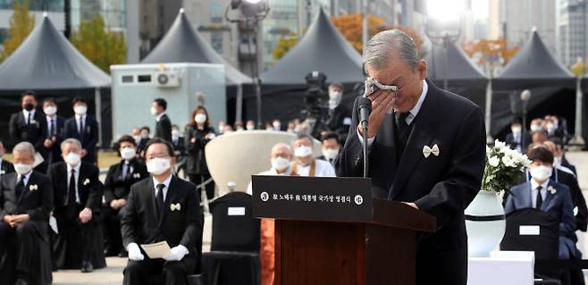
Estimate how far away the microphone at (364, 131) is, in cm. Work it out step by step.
Edge pixels: (364, 96), (364, 177)
True size parallel to the image plane: about 29.2 cm
Size in the image = 177 - 96 = 81 px
Focal length: about 1160 px
Distance from the camera = focal length * true size / size in the image = 1160 * 29.2 / 81 = 418.2 cm
